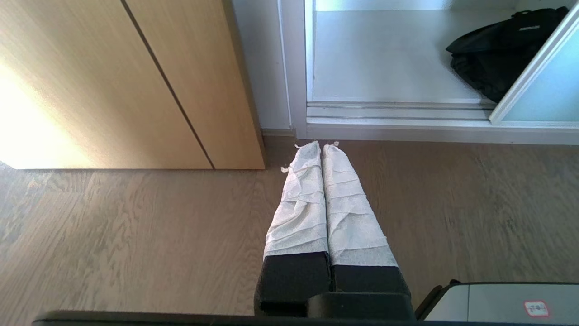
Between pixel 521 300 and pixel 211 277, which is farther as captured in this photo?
pixel 211 277

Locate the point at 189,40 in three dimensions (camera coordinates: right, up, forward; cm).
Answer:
(-17.4, 21.6, 50.4)

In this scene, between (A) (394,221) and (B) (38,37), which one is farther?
(A) (394,221)

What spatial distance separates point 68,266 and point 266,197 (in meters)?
0.551

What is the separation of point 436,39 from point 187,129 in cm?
91.1

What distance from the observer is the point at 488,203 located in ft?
2.600

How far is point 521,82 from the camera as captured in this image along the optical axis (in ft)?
2.340

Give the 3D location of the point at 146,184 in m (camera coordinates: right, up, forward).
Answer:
(-0.436, -0.054, 0.884)

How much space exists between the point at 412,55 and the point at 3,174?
1.401m

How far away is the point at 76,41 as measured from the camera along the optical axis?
0.511 m

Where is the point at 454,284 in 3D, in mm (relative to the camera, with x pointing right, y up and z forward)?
(260, -187, 463)

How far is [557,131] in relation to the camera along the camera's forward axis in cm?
84.0

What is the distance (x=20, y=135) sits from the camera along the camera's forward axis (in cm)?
76.3

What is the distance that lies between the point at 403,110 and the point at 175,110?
0.644 meters

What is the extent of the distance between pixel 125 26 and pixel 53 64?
0.196 meters

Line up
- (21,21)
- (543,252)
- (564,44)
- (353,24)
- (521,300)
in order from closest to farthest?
1. (521,300)
2. (21,21)
3. (564,44)
4. (543,252)
5. (353,24)

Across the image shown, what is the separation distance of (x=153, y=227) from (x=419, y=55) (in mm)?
1006

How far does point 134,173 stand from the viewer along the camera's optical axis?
35.68 inches

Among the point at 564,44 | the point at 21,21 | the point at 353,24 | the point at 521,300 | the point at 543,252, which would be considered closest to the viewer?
the point at 521,300

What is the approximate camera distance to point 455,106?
0.886 meters

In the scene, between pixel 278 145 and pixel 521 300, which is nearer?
pixel 521 300

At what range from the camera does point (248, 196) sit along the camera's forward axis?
845 mm

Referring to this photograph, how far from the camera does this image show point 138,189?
2.876 ft
